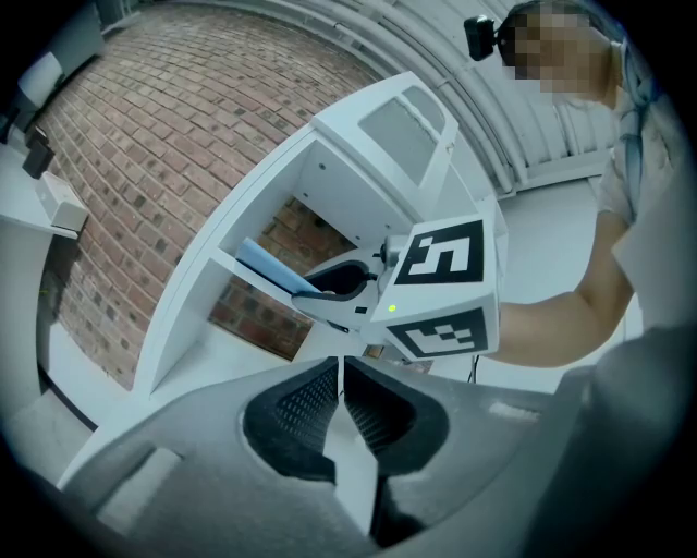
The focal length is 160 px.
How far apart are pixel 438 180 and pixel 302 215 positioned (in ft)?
1.350

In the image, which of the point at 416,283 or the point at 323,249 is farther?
the point at 323,249

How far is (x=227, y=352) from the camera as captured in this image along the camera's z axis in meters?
0.350

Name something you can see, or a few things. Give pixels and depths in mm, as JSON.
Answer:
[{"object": "book", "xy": [266, 266], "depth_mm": 164}]

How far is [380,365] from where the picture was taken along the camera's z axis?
0.091m

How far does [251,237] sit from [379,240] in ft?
1.002

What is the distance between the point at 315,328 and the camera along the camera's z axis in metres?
0.444

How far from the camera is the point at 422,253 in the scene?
0.100m

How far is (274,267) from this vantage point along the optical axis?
0.162 metres

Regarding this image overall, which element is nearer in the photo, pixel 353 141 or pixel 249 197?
pixel 249 197

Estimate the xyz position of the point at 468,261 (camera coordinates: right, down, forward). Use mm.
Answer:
(62, -8, 72)

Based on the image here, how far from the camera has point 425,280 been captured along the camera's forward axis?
0.276ft

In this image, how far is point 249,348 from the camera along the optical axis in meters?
0.380

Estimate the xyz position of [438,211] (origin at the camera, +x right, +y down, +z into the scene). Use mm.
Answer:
(383, -272, 609)

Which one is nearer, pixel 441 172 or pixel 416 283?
pixel 416 283

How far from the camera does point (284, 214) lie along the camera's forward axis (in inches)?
19.24

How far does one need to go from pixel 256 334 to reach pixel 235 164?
1.804 feet
